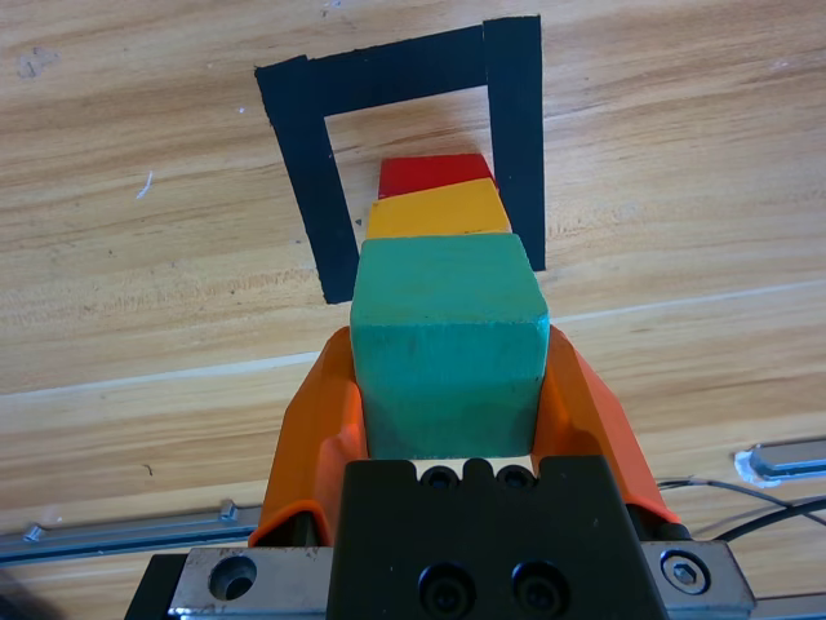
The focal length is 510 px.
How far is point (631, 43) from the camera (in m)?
0.179
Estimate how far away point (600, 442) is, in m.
0.093
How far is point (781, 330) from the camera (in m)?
0.251
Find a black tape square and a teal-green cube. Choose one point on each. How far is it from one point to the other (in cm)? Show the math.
Black tape square: at (316, 155), depth ≈ 20.0 cm
Teal-green cube: at (447, 350), depth ≈ 10.7 cm
Offset in the image plane ≈ 8.3 cm
Depth offset = 20.0 − 10.7 = 9.3 cm
Total distance = √(offset in the image plane² + depth offset²) = √(8.3² + 9.3²) = 12.5 cm
